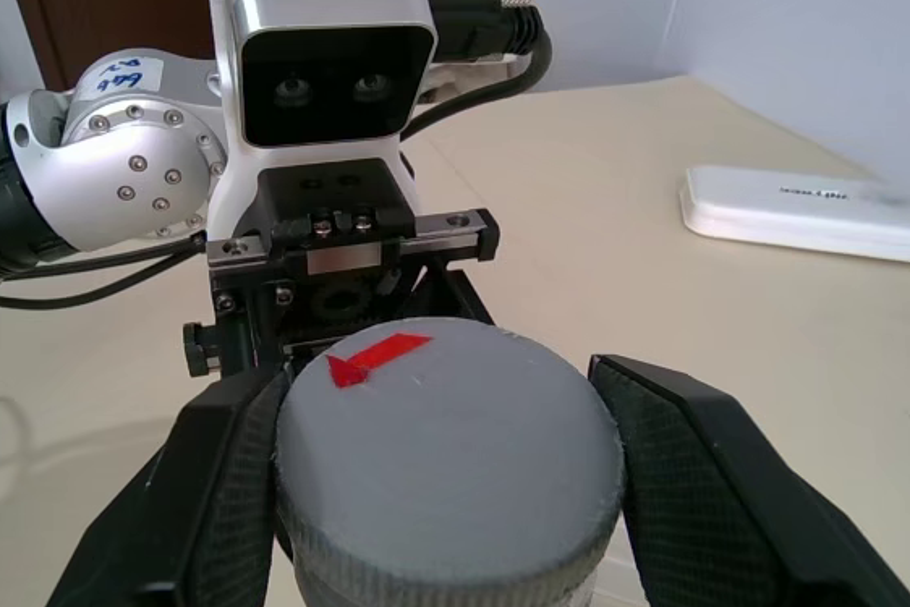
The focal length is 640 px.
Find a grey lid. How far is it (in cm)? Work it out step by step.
Position in the image: (444, 462)
Edges: (279, 472), (622, 472)
Apparent span = 622 - 279 = 343 px
Actual span ≈ 4.6 cm
Depth = focal length × actual span / apparent span = 640 × 4.6 / 343 = 8.6 cm
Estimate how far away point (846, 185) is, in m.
0.55
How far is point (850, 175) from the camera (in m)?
0.62
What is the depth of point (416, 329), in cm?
10.6
